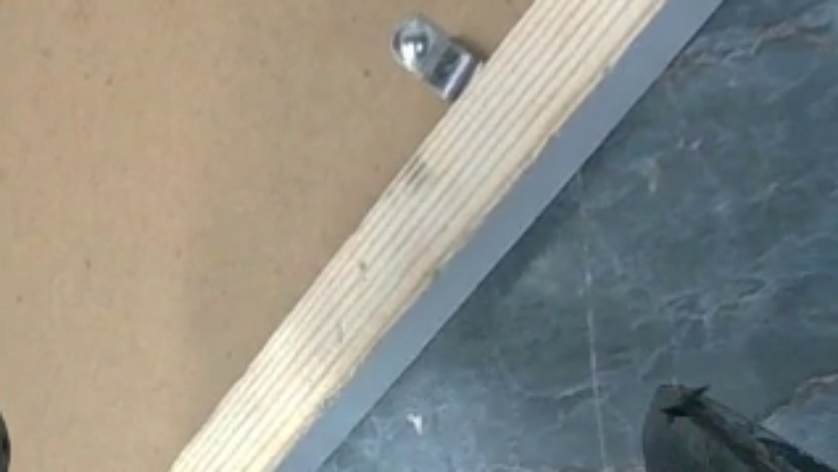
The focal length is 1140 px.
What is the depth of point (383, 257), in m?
0.191
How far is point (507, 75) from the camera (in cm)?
17.9
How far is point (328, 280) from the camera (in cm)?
19.8
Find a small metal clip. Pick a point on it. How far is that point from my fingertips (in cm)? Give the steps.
Where the fingertips would meet: at (322, 415), depth ≈ 15.0 cm
Small metal clip: at (436, 59), depth ≈ 18.9 cm
Ahead = object depth - fingertip depth = 18.9 - 15.0 = 3.9 cm
Right of the fingertips ≈ 1.8 cm
Down from the fingertips ≈ -5.4 cm
Total distance = √(ahead² + right² + down²) = √(3.9² + 1.8² + (-5.4)²) = 6.9 cm
